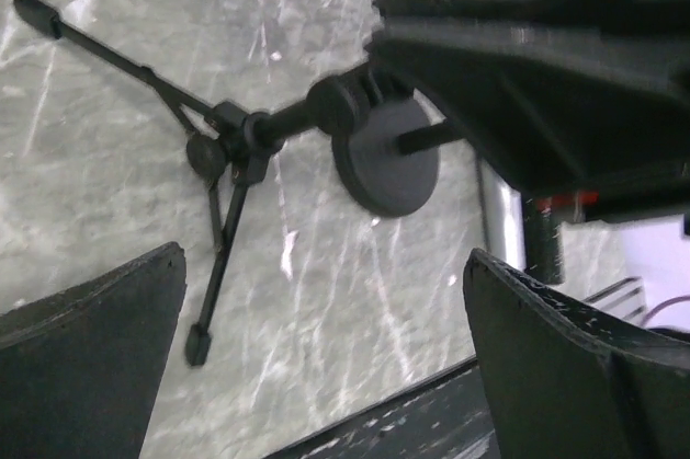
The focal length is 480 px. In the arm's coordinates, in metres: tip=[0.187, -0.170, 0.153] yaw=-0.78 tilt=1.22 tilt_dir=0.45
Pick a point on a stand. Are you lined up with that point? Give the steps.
Stand: pixel (359, 105)
Where the gripper would land if lowered vertically: (151, 268)
Gap right in the picture ≈ 0.001 m
Gap up in the picture ≈ 0.046 m
Picture right, in the arm's axes = (cos(yaw), sin(yaw)) = (cos(-0.78), sin(-0.78)) = (0.711, -0.703)
Picture up, in the arm's axes = (-sin(yaw), cos(yaw)) = (0.703, 0.711)
Move = gap right × picture right + gap up × picture up = 0.001 × (0.711, -0.703) + 0.046 × (0.703, 0.711) = (0.033, 0.032) m
Goal = tip + move = (0.187, -0.170) + (0.033, 0.032) = (0.220, -0.138) m
Distance to move = √(0.033² + 0.032²) = 0.046 m
Lined up (within 0.02 m)? 0.046 ≥ 0.02, so no
